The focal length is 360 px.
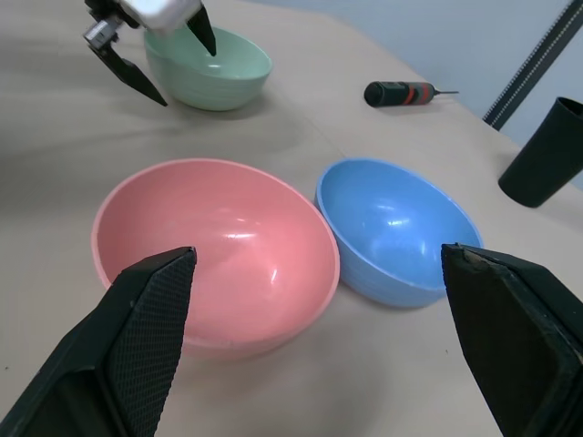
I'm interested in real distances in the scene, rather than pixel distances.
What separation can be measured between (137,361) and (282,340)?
0.121 meters

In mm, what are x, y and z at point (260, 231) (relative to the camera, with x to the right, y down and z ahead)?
(-20, 10, 269)

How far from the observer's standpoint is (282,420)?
19.6 centimetres

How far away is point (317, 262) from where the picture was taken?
0.239 meters

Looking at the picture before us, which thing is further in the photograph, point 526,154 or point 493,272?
point 526,154

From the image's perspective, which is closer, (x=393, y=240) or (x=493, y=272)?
(x=493, y=272)

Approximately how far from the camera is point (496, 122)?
0.831m

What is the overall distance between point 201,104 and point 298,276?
21.9 cm

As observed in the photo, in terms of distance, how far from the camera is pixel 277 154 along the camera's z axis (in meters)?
0.377

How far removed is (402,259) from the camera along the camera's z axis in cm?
30.4

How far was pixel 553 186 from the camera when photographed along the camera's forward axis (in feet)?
1.444

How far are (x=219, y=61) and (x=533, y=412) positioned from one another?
0.445 metres

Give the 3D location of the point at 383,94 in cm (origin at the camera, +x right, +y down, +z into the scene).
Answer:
(13.9, -18.0, 51.8)

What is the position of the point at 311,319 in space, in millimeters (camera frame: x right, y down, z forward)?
(13, 51, 181)

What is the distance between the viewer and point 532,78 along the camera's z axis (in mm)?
766

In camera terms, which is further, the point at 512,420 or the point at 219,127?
the point at 219,127

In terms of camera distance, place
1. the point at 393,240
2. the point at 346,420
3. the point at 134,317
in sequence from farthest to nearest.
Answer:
the point at 393,240
the point at 346,420
the point at 134,317

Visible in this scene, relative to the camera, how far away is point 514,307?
0.067 metres

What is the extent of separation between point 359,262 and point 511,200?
355mm

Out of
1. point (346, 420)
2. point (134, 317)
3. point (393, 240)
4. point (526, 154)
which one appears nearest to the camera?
point (134, 317)

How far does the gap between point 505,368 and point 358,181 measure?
25.7 centimetres

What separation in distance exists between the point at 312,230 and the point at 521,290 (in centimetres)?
18.4

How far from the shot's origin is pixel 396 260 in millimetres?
302
